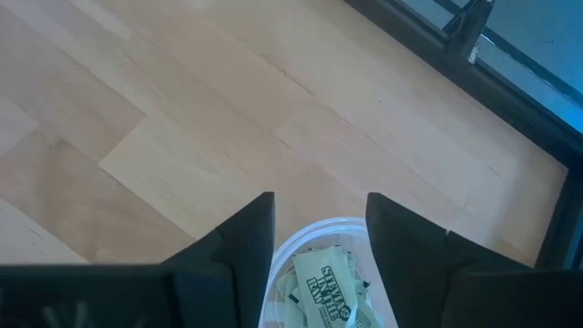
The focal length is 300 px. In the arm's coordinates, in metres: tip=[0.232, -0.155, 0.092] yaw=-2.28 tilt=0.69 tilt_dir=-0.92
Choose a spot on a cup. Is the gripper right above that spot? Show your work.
Cup: pixel (284, 253)
Going straight down, the gripper lands at: (293, 230)
Offset right in the image ≈ -0.004 m
Offset up in the image ≈ -0.012 m
Image right, in the arm's axes = (cos(yaw), sin(yaw)) = (cos(-2.28), sin(-2.28)) = (-0.651, -0.759)
Image up, in the arm's axes = (-sin(yaw), cos(yaw)) = (0.759, -0.651)
Move = offset right · image right + offset up · image up = -0.004 · (-0.651, -0.759) + (-0.012) · (0.759, -0.651) = (-0.007, 0.011) m
Target = tip + move = (0.232, -0.155) + (-0.007, 0.011) = (0.225, -0.144) m
Distance to move = √((-0.007)² + 0.011²) = 0.013 m
Lined up (within 0.02 m)? 0.013 < 0.02, so yes
